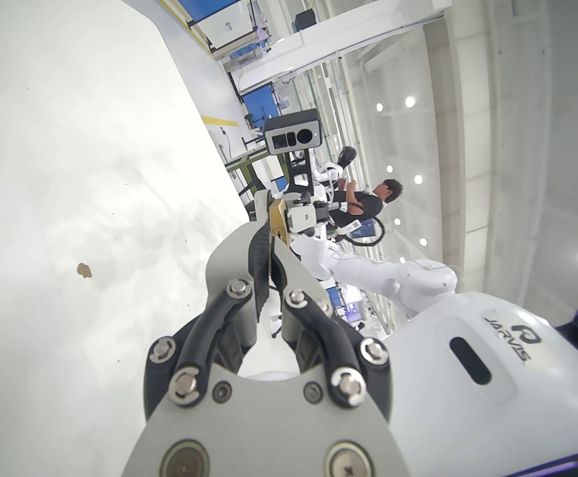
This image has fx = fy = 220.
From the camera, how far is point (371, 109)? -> 4.881 m
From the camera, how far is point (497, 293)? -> 3.615 m
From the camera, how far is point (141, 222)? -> 0.270 m
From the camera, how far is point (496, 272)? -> 3.544 m
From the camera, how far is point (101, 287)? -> 0.194 m
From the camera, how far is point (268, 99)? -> 4.914 m
